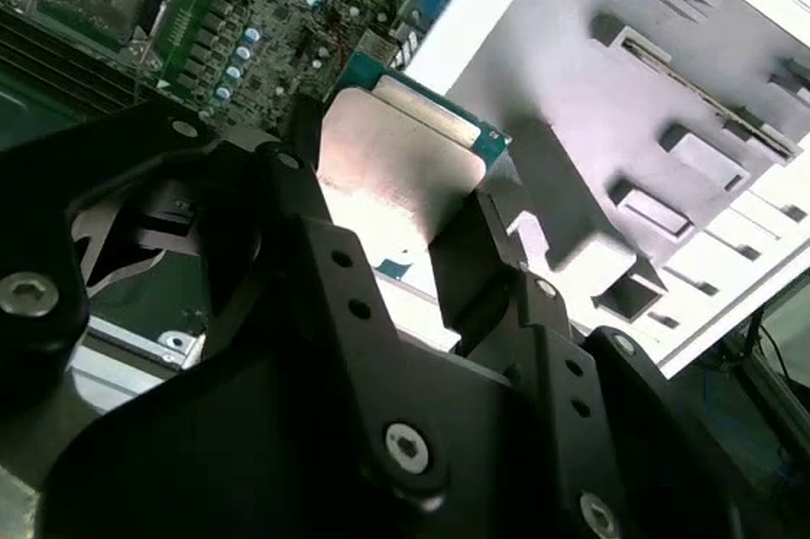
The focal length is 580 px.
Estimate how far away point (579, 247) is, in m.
0.25
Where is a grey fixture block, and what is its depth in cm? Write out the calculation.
Location: (686, 148)
Edges: (666, 133), (743, 185)
Apparent size = sqrt((743 - 666)**2 + (185 - 133)**2) = 93 px
Actual size ~ 6.3 cm
Depth = focal length * actual size / apparent size = 580 * 6.3 / 93 = 39.3 cm
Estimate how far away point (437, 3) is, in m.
0.21
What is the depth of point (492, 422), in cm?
8.3
